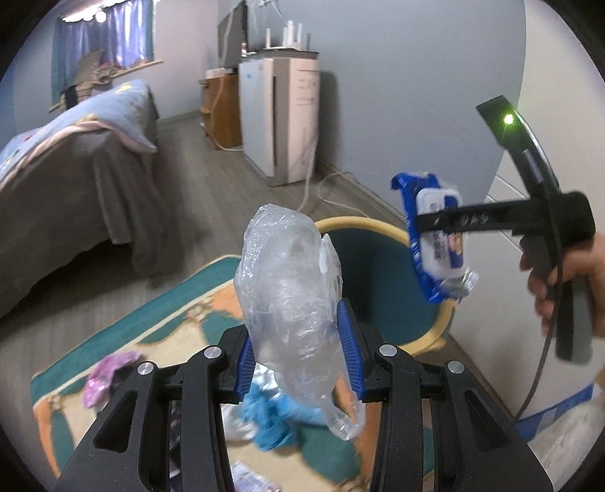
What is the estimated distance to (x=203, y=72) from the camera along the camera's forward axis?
6.717ft

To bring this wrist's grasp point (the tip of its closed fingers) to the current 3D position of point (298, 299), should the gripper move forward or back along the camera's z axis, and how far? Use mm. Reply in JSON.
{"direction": "back", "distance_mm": 20}

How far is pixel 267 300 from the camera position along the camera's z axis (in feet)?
0.36

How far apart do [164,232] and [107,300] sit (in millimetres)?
337

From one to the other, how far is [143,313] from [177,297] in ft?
0.20

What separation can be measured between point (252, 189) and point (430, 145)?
0.72 metres

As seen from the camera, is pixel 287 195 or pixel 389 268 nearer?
pixel 389 268

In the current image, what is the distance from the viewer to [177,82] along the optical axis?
77.38 inches

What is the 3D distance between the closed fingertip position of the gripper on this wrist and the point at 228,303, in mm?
199

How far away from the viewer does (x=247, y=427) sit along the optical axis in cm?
17.9

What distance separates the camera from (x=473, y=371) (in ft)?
1.37

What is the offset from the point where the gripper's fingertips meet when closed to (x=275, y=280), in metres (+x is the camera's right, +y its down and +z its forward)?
(-0.013, -0.020, -0.018)

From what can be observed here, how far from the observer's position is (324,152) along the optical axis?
1011mm

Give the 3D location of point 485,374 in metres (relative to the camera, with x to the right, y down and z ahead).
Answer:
(0.472, 0.320, 0.396)

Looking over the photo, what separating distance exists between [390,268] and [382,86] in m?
0.60

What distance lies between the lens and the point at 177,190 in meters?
0.98

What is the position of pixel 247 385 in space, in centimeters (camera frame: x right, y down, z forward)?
(-2.0, 5.0, 7.4)

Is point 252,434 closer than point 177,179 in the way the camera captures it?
Yes

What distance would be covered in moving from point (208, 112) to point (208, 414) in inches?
62.51

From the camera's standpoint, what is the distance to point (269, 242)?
12.0cm

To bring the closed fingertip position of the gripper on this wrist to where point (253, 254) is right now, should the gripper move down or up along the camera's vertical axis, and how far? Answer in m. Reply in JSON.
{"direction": "up", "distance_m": 0.033}

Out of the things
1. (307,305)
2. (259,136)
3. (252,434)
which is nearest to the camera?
(307,305)

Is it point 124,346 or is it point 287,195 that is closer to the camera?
point 124,346

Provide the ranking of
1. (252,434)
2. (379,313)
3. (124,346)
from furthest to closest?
1. (379,313)
2. (124,346)
3. (252,434)

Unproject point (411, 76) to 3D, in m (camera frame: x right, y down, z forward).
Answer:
(0.316, -0.504, 0.482)

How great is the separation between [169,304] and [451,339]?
0.64 metres

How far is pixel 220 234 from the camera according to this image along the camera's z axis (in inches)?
29.80
